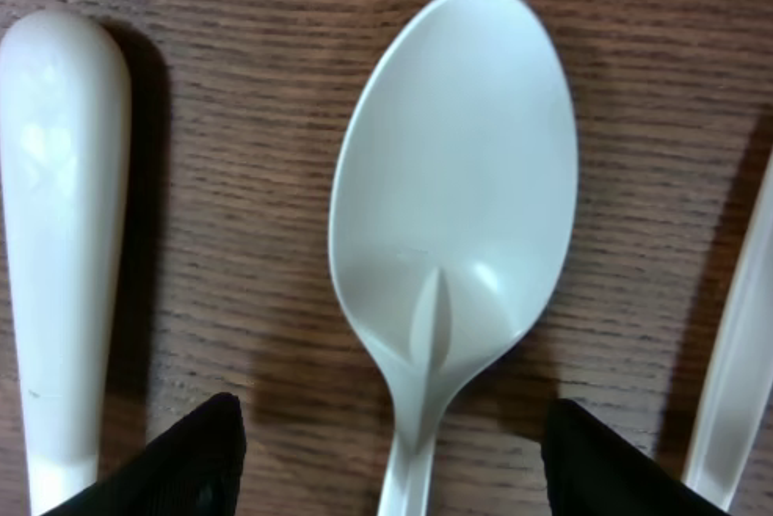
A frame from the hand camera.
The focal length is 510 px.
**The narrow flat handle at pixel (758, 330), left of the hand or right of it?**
Right.

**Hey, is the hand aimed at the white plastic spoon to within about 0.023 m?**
No.

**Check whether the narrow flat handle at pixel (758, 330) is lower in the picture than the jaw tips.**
No.

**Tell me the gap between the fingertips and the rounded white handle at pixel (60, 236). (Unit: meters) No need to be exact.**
0.07 m.

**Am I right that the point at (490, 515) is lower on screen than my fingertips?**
Yes.

